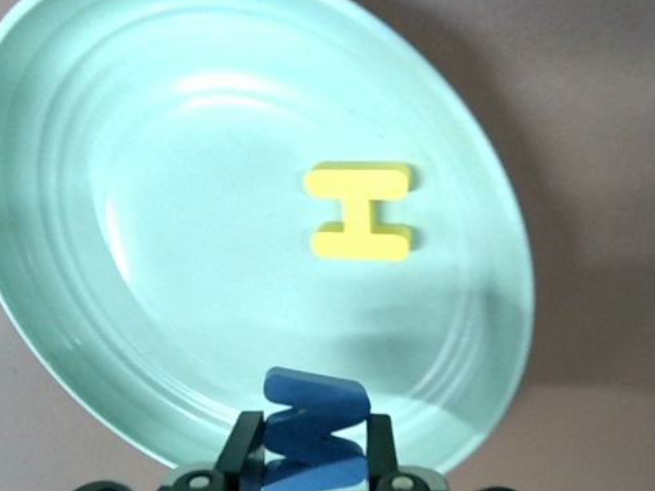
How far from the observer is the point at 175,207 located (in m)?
0.192

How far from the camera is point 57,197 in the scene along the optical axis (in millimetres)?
205

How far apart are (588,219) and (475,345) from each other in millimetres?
52

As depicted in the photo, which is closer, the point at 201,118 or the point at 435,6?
the point at 435,6

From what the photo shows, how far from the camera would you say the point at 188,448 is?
22.6cm

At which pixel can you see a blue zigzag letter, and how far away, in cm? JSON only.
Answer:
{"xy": [316, 403], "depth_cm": 15.1}

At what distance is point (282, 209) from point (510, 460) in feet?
0.427

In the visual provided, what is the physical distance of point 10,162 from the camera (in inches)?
7.60

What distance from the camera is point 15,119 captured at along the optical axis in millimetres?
183

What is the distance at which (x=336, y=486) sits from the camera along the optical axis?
156 mm

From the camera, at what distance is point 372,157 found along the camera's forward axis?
6.26 inches

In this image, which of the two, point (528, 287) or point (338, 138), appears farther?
point (338, 138)

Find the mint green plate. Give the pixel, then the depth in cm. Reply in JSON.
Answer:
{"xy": [113, 134], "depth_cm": 18.7}

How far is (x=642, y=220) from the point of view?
144mm

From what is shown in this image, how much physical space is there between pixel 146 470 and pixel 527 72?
26.5 cm

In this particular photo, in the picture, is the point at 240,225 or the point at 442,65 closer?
the point at 442,65

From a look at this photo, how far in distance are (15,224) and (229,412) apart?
0.374 ft

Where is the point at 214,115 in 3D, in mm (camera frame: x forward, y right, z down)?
(171, -36, -42)

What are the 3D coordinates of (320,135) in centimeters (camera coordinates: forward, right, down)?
(16.2, -0.2, -3.4)
